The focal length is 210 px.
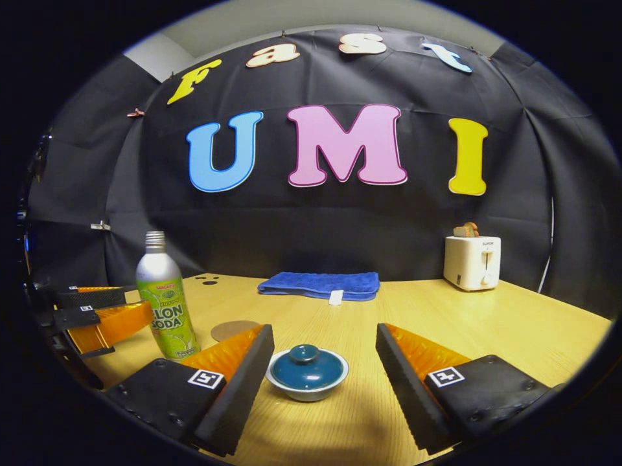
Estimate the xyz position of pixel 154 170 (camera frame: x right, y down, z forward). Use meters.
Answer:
(-0.722, -0.328, 0.711)

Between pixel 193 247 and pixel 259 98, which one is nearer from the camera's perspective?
pixel 259 98

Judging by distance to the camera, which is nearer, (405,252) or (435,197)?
(435,197)

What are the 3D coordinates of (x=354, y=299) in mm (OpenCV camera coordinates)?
(112, 198, 505)

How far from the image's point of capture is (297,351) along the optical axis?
0.153 meters

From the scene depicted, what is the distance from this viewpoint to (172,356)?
0.584 feet

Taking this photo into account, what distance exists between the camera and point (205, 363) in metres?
0.080

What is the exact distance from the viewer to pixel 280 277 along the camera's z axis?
28.01 inches

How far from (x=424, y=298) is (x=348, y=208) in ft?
1.241

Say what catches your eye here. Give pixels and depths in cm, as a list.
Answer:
- teacup (307, 372): 13.4 cm
- round brown coaster (232, 329): 32.2 cm
- white toaster (472, 261): 42.2 cm
- folded blue cloth (321, 285): 60.4 cm

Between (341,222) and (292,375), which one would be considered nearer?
(292,375)

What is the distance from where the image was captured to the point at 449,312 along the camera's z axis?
339 mm

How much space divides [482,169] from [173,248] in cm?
127.6

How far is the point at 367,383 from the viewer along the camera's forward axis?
0.569ft

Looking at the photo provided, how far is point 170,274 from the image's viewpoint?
0.200m

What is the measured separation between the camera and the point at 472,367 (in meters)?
0.052

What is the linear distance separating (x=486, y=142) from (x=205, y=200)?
3.469 ft

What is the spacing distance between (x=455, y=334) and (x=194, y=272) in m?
0.944
